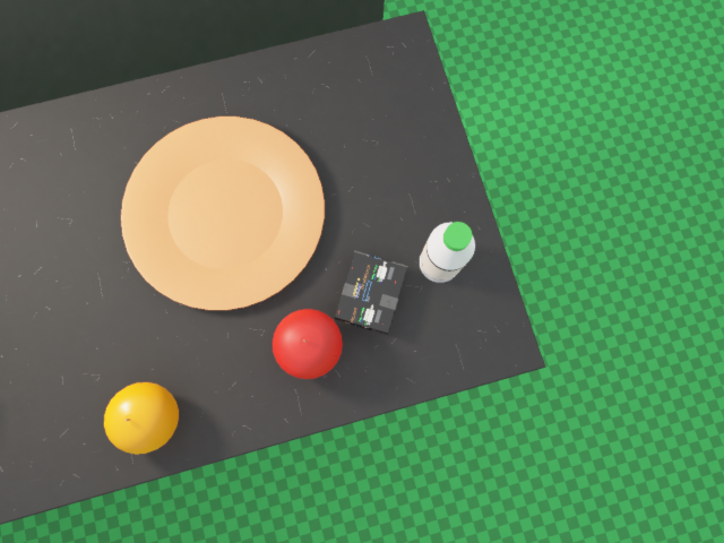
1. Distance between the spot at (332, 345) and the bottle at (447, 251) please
17.1 cm
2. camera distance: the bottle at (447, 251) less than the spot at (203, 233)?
Yes
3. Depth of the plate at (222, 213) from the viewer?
73.1 cm
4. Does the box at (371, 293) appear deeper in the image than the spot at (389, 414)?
No
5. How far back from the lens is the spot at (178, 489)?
148.5 cm
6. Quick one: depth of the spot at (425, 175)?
74.9 cm
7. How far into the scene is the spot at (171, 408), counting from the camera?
63.5 cm
